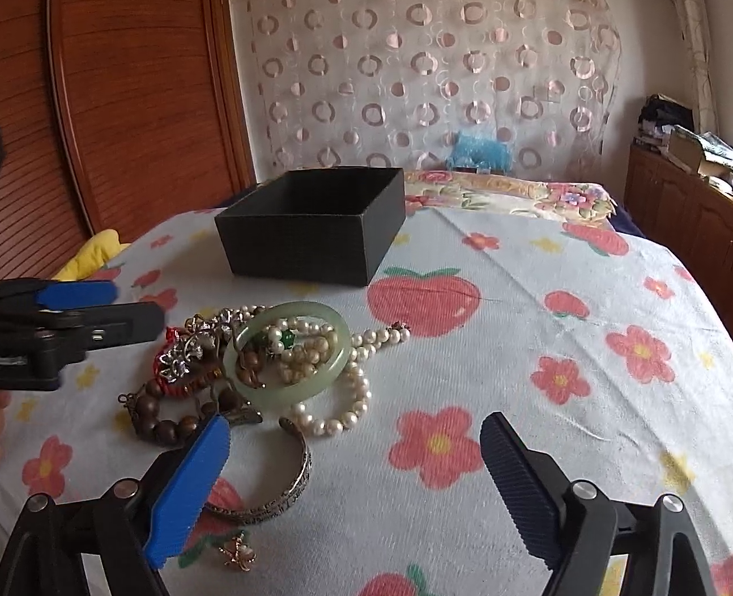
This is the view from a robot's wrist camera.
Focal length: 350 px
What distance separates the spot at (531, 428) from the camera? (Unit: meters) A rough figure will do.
0.15 m
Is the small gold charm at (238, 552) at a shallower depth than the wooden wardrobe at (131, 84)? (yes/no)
Yes
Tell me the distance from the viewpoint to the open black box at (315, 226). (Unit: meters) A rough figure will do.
0.24 m
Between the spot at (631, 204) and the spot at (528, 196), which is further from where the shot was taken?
The spot at (631, 204)
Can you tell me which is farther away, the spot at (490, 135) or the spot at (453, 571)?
The spot at (490, 135)
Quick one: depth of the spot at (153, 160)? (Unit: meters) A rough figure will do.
0.91 m
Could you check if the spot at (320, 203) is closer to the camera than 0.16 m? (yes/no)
No
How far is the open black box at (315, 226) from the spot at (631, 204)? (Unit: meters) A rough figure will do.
2.22 m
